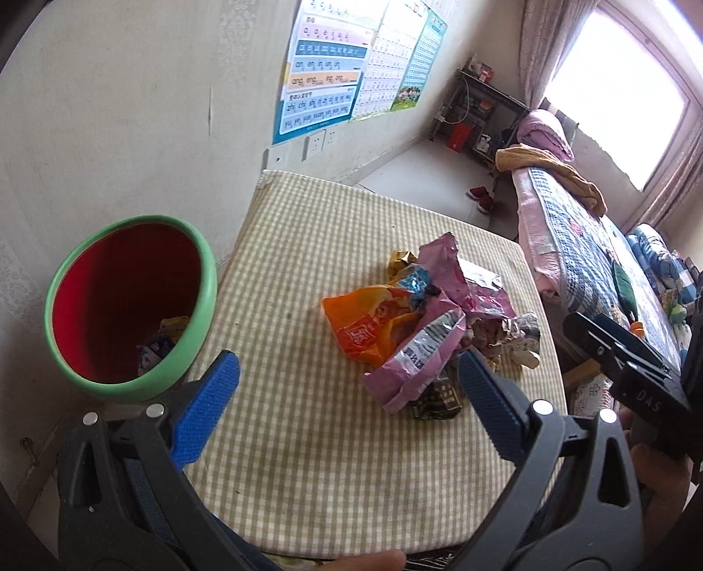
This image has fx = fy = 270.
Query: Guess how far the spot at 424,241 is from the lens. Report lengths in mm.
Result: 443 millimeters
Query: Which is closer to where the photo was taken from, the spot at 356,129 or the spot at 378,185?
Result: the spot at 356,129
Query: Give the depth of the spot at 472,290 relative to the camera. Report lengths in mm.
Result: 324 millimeters
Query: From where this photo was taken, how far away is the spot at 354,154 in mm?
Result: 1123 millimeters
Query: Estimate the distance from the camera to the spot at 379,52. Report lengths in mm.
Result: 706 millimeters
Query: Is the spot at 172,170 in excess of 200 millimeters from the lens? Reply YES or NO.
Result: YES
